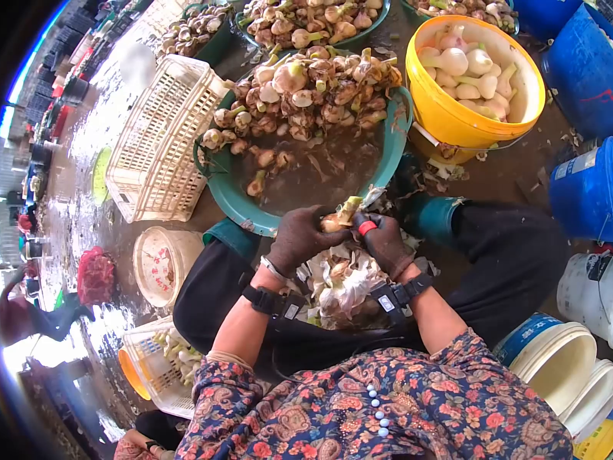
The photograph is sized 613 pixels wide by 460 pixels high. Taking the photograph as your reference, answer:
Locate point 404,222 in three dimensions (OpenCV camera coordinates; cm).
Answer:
(25.4, -1.9, 57.8)

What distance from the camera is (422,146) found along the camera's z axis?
2.043 ft

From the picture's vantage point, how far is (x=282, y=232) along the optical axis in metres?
0.379

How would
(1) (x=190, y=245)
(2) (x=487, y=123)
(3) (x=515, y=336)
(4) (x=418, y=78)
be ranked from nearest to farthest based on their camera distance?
(2) (x=487, y=123)
(4) (x=418, y=78)
(3) (x=515, y=336)
(1) (x=190, y=245)

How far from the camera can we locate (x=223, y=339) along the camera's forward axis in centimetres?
31.0

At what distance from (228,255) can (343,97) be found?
17.39 inches

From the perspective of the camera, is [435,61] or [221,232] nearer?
[435,61]

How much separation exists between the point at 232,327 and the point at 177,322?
0.554ft

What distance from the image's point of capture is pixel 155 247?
753 millimetres

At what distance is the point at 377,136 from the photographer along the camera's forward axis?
581 millimetres

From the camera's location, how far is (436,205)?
0.445 m

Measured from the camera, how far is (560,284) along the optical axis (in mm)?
453

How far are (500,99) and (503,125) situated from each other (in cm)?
14.7

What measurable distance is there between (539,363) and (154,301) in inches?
42.89

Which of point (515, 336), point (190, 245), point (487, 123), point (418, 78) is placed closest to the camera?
point (487, 123)

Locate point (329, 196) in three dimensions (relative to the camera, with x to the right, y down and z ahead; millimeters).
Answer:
(58, -87, 610)

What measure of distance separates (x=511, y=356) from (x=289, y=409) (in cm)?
53.1

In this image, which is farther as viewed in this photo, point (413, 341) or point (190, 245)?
point (190, 245)

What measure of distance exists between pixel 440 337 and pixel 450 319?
32mm

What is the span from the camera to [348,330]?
0.538 m

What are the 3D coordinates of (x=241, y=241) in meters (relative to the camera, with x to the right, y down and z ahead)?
(-0.160, 0.027, 0.565)

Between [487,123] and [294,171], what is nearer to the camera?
[487,123]

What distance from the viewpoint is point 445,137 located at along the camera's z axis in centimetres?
43.2
